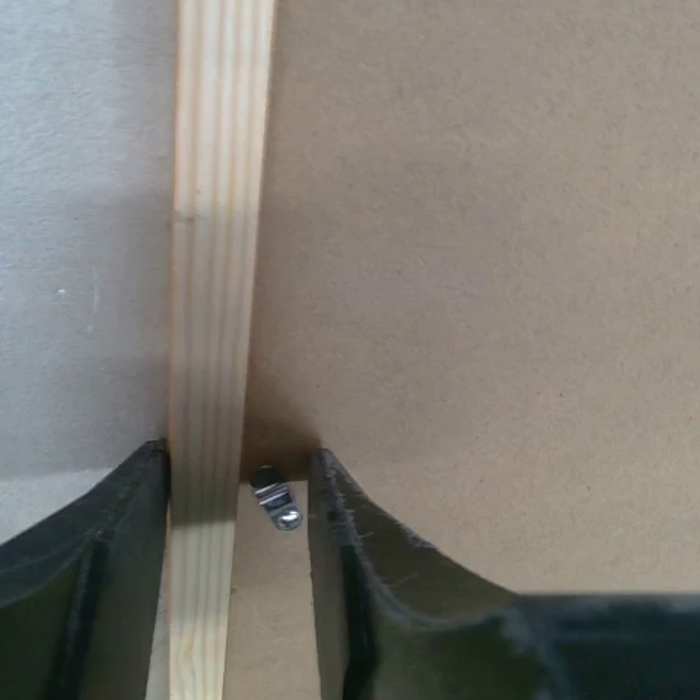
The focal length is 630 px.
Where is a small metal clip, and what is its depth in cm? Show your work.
Location: (274, 496)
Edge pixels: (257, 469), (295, 526)
Span in pixels = sqrt((295 - 257)^2 + (526 - 469)^2) = 69 px
Physical span: about 1.8 cm
Depth = focal length * physical span / span in pixels = 630 * 1.8 / 69 = 16.4 cm
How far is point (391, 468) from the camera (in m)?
0.17
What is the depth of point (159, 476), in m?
0.12
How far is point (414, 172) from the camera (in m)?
0.13
